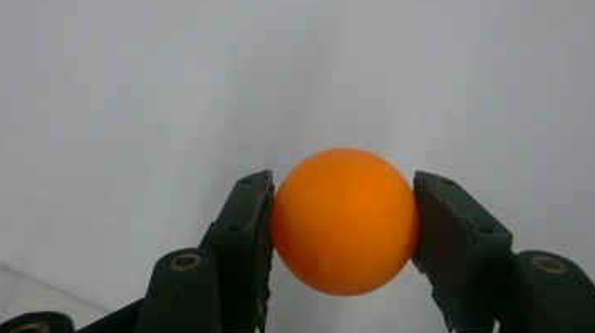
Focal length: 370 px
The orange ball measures 3.4 cm across.
